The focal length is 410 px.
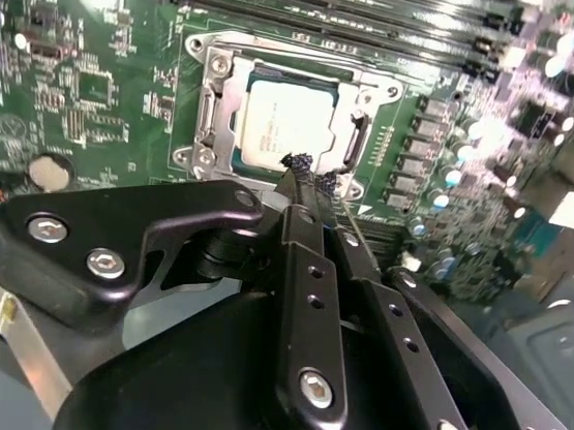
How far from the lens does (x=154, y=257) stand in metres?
0.092

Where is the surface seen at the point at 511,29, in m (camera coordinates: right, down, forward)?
(0.093, -0.077, 0.172)

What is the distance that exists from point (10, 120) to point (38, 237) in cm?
16.8

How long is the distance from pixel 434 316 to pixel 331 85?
4.74 inches

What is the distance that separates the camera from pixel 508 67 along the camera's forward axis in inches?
7.02

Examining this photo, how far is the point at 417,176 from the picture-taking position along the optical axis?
0.221 metres

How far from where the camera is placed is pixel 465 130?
204mm

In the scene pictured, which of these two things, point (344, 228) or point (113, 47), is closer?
point (344, 228)

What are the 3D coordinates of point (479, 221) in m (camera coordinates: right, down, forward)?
(0.110, 0.004, 0.239)

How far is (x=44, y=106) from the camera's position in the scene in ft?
0.639

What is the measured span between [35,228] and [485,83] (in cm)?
19.9

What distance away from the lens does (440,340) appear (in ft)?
0.335

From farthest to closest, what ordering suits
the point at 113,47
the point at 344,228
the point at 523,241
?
the point at 523,241 → the point at 113,47 → the point at 344,228

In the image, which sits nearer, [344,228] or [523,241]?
[344,228]

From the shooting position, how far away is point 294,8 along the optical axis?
175mm

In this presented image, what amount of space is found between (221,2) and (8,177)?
0.141 metres

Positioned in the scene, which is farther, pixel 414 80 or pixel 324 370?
pixel 414 80

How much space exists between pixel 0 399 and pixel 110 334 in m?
0.121

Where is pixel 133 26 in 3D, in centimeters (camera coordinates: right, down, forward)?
(-6.8, -8.3, 17.8)

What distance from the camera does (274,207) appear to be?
12.8 centimetres

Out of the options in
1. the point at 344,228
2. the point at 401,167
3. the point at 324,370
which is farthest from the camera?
the point at 401,167

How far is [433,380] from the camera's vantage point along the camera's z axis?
0.076 m
